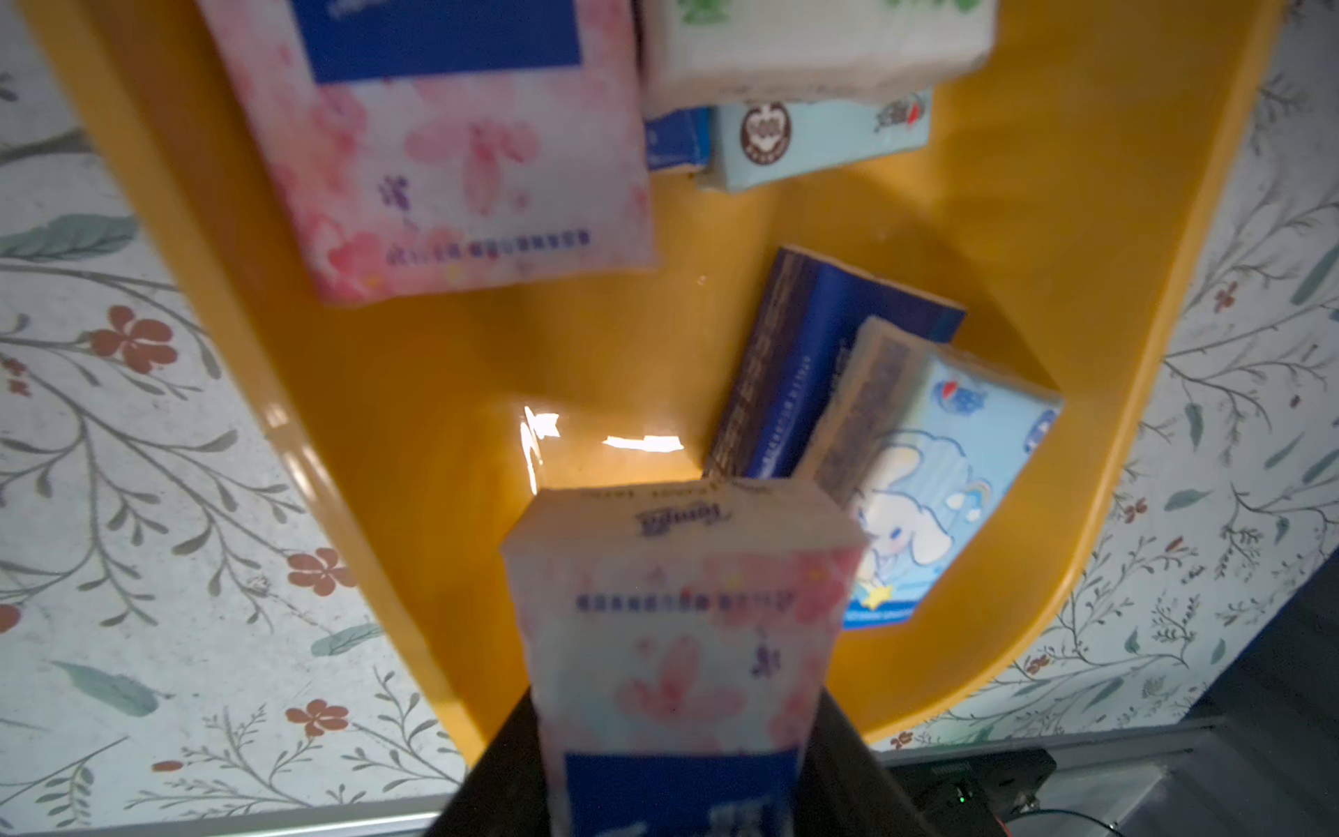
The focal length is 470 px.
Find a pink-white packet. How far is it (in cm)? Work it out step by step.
Pixel: (462, 181)
Opposite edges: (262, 153), (642, 122)
Size in pixels = √((642 − 262)² + (153 − 122)²) = 381 px
Physical size ≈ 4.8 cm
Distance from the camera = focal length × physical size / size in pixels = 470 × 4.8 / 381 = 5.9 cm
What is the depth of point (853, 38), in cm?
6.6
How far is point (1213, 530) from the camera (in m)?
0.267
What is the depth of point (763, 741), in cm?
6.3
